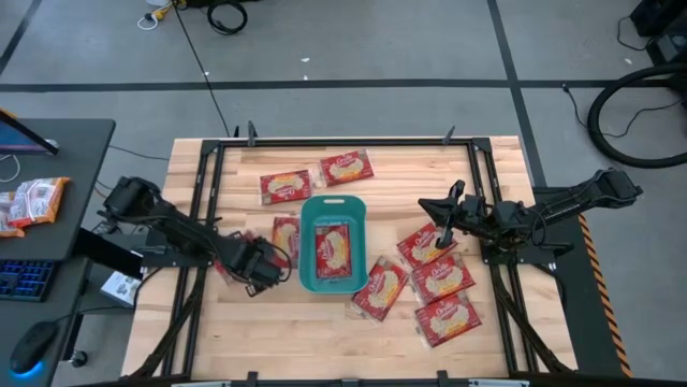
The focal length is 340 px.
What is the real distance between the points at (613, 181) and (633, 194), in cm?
4.7
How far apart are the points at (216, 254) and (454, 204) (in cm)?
56.3
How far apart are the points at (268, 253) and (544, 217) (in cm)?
69.6
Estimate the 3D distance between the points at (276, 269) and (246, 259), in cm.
8.9
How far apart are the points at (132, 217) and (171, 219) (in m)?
0.068
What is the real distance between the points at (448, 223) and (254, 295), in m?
0.533
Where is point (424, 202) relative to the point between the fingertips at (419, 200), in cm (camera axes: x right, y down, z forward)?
1.1, 0.5, -0.9
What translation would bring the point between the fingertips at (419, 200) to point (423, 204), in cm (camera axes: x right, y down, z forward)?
0.9, 1.0, -0.7
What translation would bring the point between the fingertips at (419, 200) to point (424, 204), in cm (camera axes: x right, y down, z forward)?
1.1, 1.0, -1.0
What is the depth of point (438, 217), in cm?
84.9
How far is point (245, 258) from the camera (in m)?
0.768
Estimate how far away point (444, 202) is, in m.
0.834
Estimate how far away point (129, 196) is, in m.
0.673
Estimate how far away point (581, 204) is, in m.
0.773
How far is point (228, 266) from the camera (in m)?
0.742
